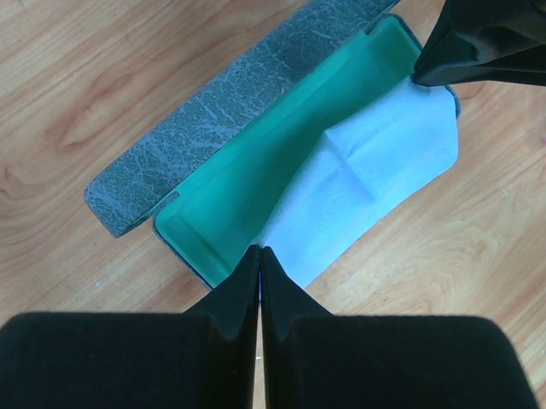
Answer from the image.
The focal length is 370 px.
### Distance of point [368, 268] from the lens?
around 209mm

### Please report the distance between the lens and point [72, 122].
around 171mm

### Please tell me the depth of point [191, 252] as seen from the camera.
around 174mm

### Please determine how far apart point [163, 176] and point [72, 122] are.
around 99mm

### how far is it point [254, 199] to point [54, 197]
around 97mm

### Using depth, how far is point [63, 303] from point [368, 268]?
around 160mm

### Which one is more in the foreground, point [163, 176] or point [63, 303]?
point [163, 176]

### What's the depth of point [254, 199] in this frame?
around 190mm

